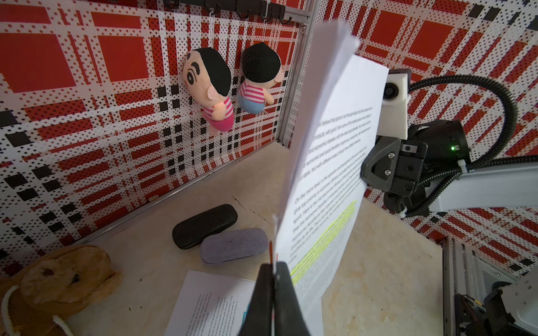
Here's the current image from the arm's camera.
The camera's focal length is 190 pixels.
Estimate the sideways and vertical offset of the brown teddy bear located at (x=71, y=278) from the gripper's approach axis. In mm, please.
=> To center the brown teddy bear located at (x=71, y=278) on the tool axis, the gripper moves 323 mm to the left and 200 mm down.
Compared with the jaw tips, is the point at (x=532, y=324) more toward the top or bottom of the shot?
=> The point at (x=532, y=324) is nearer the bottom of the shot than the jaw tips.
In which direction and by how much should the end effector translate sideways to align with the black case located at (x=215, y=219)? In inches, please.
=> For the black case located at (x=215, y=219): 5.7 in to the left.
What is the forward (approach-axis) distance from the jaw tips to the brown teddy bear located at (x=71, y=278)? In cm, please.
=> Approximately 13.3 cm.
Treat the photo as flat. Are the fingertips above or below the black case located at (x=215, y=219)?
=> The fingertips appear below the black case located at (x=215, y=219) in the photo.
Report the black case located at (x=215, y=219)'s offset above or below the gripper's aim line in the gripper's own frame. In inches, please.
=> The up/down move of the end effector in its own frame that lines it up with the black case located at (x=215, y=219) is 9.8 in down.
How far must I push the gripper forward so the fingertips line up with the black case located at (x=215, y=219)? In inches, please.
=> The black case located at (x=215, y=219) is 12.4 in ahead.
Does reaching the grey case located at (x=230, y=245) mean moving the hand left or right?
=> Left, no doubt.
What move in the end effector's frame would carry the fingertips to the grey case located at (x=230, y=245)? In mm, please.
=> The hand-frame displacement from the fingertips to the grey case located at (x=230, y=245) is 96 mm to the left, 267 mm down and 253 mm forward.
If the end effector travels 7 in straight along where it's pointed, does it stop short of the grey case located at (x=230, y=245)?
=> yep
